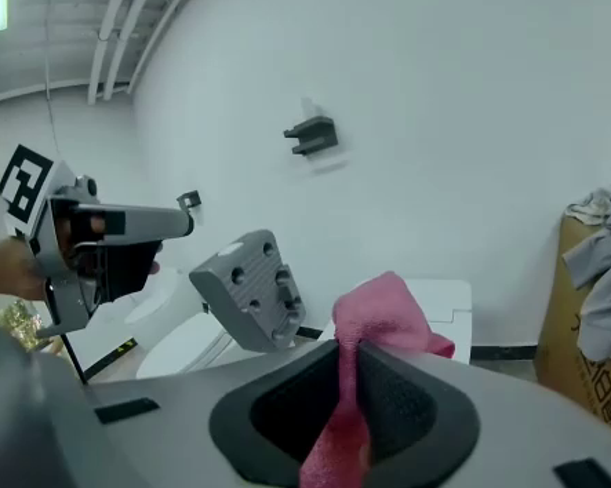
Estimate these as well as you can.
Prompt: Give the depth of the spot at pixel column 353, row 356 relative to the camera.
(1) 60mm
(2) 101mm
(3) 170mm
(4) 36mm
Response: (2)

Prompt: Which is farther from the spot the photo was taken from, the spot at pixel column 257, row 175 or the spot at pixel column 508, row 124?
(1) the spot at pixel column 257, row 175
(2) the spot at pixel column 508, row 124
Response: (1)

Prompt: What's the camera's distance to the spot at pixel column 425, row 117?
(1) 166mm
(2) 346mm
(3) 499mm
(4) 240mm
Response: (3)

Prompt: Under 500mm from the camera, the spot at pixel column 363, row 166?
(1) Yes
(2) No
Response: (2)

